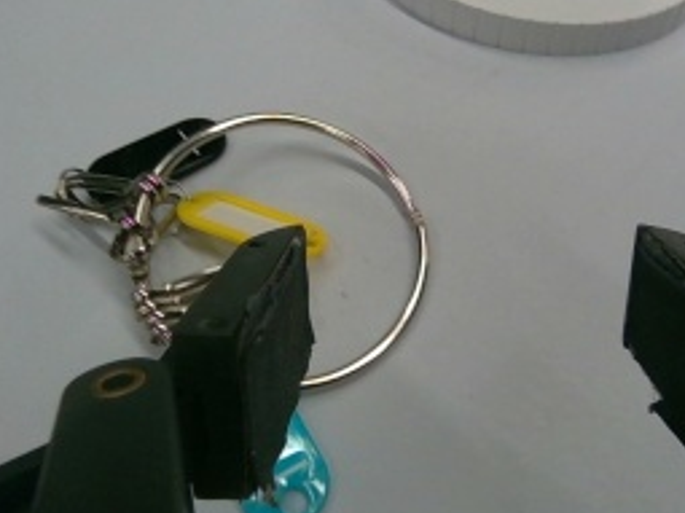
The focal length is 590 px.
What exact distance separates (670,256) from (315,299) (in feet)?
0.364

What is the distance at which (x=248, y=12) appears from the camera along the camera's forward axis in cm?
24.6

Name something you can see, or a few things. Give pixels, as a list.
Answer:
- key ring (420, 248)

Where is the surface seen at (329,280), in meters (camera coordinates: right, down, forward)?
(-0.003, 0.007, 0.180)

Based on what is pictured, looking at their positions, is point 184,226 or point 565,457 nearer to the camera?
point 565,457

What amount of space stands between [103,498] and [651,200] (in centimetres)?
19.0

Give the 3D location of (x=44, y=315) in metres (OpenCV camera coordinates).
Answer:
(-0.085, 0.017, 0.180)

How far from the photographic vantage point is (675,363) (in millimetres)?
79

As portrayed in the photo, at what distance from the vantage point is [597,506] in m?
0.144

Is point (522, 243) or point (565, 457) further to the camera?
point (522, 243)

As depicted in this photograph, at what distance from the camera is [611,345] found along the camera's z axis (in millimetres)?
165

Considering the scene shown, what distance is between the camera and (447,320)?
172mm

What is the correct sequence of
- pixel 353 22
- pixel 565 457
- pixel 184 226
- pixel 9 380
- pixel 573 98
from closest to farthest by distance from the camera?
pixel 565 457
pixel 9 380
pixel 184 226
pixel 573 98
pixel 353 22

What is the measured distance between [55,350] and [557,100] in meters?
0.187

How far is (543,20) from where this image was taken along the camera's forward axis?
218 millimetres

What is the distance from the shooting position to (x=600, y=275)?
0.578 feet

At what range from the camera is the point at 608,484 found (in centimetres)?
14.6

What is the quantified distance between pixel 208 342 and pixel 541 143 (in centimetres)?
16.8
